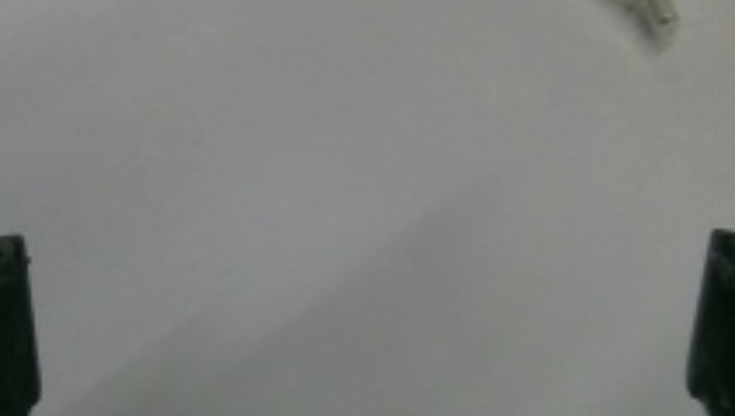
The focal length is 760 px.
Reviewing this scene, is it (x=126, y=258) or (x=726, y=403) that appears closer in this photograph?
(x=726, y=403)

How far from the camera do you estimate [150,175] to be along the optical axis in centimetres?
14.6

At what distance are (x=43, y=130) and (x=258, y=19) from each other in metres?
0.05

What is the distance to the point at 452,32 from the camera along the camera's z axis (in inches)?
6.99

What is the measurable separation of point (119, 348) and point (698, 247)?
0.12 metres

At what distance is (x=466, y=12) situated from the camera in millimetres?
182

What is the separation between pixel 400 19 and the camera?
0.18 meters

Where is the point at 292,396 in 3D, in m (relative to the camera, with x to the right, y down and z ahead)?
(-0.013, 0.033, 0.131)

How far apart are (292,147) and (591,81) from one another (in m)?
0.07

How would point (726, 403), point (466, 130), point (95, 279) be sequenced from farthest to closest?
point (466, 130), point (95, 279), point (726, 403)

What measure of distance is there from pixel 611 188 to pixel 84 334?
0.362 feet

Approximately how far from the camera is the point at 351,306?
0.463 feet

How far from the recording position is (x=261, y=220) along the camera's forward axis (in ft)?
0.48

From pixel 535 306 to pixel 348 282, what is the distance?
0.119ft

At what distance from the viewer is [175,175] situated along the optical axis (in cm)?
14.7

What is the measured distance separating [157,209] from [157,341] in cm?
2.7

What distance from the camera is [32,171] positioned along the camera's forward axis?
0.14 m

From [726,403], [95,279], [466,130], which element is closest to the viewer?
[726,403]

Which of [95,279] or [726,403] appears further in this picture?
[95,279]

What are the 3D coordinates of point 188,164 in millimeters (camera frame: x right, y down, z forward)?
(-36, -9, 148)

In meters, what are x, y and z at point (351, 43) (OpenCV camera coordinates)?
(-0.004, -0.037, 0.171)

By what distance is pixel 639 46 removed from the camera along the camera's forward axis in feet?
0.61

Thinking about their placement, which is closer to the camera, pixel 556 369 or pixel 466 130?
pixel 556 369
